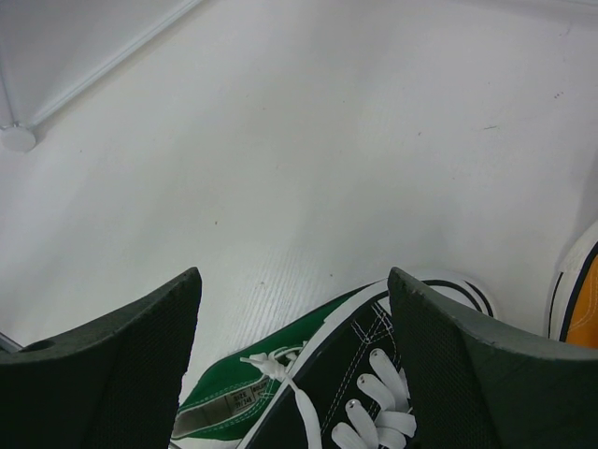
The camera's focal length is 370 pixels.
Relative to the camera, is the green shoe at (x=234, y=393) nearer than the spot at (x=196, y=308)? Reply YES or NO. NO
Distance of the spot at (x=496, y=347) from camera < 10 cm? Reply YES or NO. YES
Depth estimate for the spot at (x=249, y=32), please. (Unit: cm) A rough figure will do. 44 cm
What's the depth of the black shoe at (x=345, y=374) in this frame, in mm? 220 mm
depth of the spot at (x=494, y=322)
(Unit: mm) 87 mm
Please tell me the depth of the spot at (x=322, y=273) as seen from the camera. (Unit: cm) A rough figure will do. 34 cm
